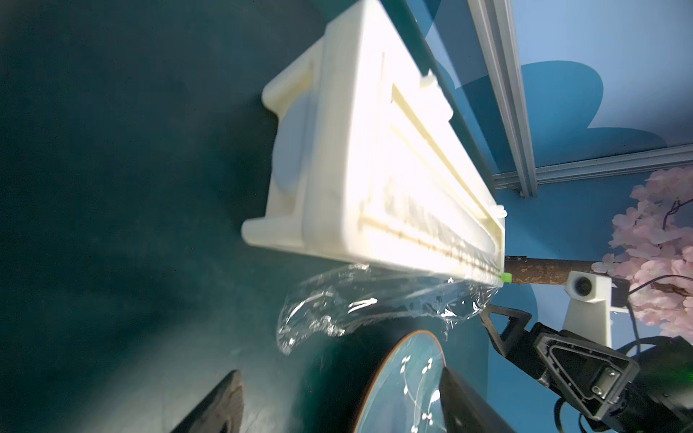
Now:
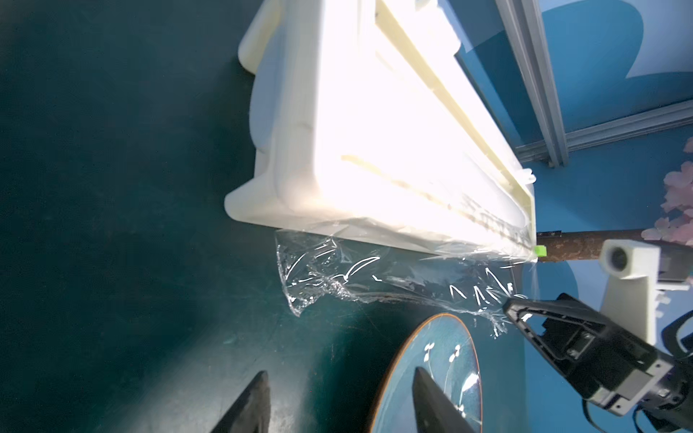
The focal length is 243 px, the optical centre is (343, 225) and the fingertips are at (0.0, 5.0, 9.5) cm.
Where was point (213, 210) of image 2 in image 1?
[230, 234]
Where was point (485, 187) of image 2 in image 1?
[462, 222]
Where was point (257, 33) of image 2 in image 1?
[285, 86]
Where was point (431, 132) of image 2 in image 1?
[423, 180]
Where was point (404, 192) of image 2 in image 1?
[401, 242]
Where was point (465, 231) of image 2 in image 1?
[443, 267]
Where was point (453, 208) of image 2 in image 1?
[437, 248]
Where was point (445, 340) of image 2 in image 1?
[420, 354]
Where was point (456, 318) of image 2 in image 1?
[431, 334]
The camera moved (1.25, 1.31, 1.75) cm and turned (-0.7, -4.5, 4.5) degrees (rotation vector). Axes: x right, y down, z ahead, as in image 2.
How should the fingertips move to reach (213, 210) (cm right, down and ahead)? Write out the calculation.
Same point in image 1: (230, 234)
Lens distortion: small
With the camera's turn undone = (230, 234) rotated by (0.7, 4.5, -4.5) degrees = (253, 239)
Shift in x = 253 - 213 = 40 px
Pixels from centre = 253 - 343 = -90 px
Depth = (focal length · move right - pixels from centre · move ahead) / shift = (243 · 1.25 - (-90) · 1.75) / 40 = (303.75 - (-157.5)) / 40 = 461.25 / 40 = 11.5 cm
Right of the camera = (x - centre x) · depth / focal length = (213 - 343) · 11.5 / 243 = -6.2 cm
Down from the camera = (y - centre y) · depth / focal length = (210 - 225) · 11.5 / 243 = -0.7 cm
Offset = (right, down, depth) - fingertips = (-6.2, -0.7, 11.5) - (0.0, 5.0, 9.5) = (-6.2, -5.7, 2.0) cm
Between the fingers? no
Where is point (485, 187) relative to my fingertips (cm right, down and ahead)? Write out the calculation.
Same point in image 1: (462, 222)
Lens distortion: small, but non-square pixels can throw off triangulation
Depth by eye ≈ 19.3 cm
Right of the camera ≈ 11.3 cm
Down from the camera ≈ -2.8 cm
Offset = (right, down, depth) - fingertips = (11.3, -2.8, 19.3) - (0.0, 5.0, 9.5) = (11.3, -7.8, 9.8) cm
Between the fingers? no
